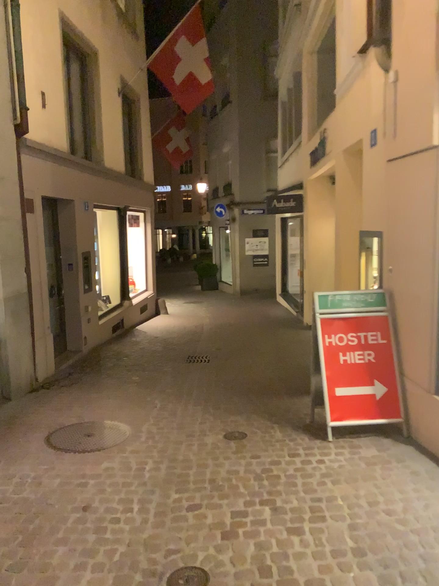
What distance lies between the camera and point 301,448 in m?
3.74

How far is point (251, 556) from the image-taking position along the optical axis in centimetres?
245

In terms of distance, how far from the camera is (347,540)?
250 centimetres

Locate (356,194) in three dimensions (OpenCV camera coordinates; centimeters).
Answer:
(139, -92, 487)

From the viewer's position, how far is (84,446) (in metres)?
3.89

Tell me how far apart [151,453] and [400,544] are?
1.97m

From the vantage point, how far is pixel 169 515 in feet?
9.39

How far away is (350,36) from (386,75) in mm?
965

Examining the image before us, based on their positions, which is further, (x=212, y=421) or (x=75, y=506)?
(x=212, y=421)

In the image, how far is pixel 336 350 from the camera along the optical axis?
400 cm

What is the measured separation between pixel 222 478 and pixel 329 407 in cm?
111

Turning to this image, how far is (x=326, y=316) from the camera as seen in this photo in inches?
159

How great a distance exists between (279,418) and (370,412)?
871 mm

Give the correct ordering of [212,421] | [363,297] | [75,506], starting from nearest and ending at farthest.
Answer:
[75,506] → [363,297] → [212,421]

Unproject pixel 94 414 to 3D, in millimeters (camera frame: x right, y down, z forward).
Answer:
(-1195, 1222, 4641)

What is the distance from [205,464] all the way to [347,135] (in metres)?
3.31

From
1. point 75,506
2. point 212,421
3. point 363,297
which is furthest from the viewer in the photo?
point 212,421

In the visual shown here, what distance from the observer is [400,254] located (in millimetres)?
3840

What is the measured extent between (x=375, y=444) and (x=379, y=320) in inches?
38.5

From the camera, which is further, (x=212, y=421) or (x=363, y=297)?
(x=212, y=421)

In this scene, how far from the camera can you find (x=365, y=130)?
439cm

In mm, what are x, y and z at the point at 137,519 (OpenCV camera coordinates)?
(-475, 1358, 2828)
